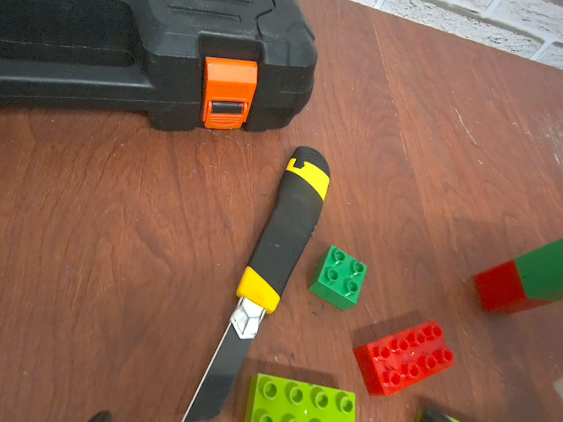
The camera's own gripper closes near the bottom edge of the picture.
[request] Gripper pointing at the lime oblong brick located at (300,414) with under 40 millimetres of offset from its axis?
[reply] No
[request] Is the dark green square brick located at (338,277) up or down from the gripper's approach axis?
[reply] down
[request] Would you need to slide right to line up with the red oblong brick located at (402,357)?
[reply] Yes
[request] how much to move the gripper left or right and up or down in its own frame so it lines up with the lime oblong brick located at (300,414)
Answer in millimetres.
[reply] right by 17; down by 74
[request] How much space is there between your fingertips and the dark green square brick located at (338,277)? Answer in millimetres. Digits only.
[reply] 134
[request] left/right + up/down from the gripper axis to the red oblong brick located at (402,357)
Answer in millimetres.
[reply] right by 91; down by 73
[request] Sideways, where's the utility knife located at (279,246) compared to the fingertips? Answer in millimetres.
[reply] right by 7
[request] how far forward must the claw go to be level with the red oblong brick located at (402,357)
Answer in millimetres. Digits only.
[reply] 94
